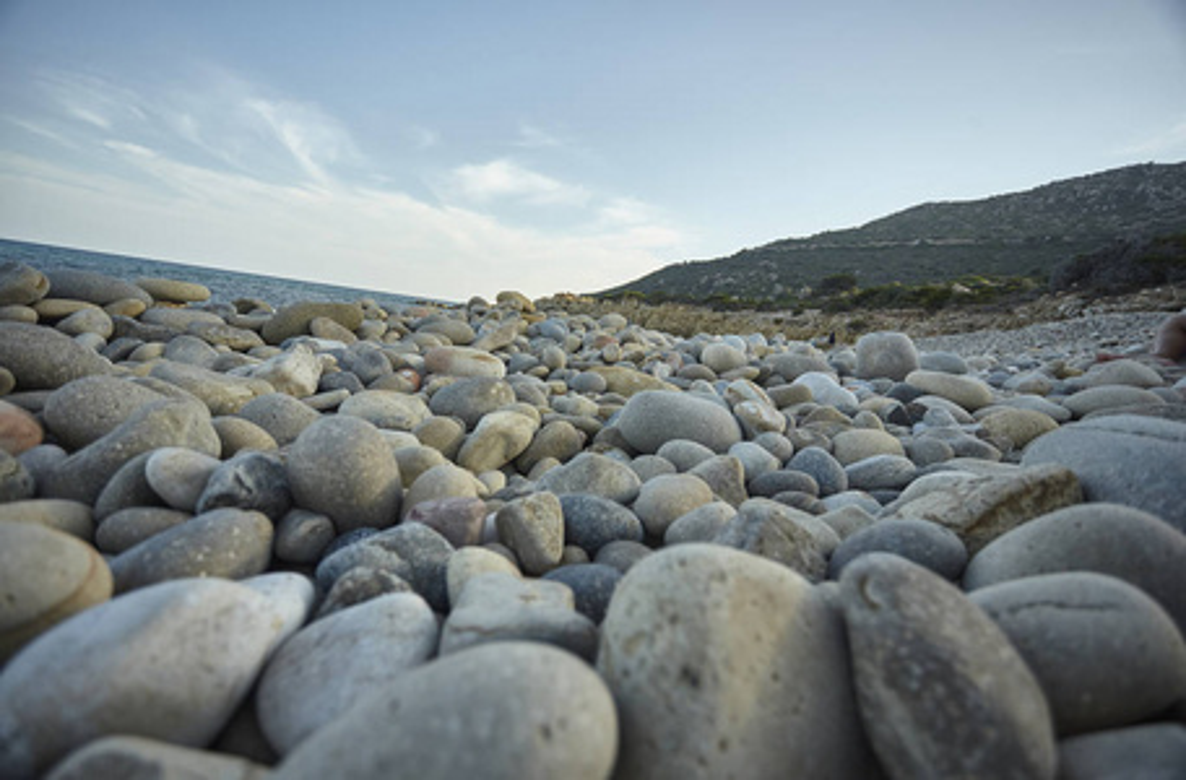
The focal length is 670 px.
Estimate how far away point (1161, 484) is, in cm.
46.3
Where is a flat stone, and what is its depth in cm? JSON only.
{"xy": [987, 500], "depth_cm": 49.6}
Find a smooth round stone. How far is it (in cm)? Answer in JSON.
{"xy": [331, 679], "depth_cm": 35.4}
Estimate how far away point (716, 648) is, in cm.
32.1
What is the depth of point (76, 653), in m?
0.32
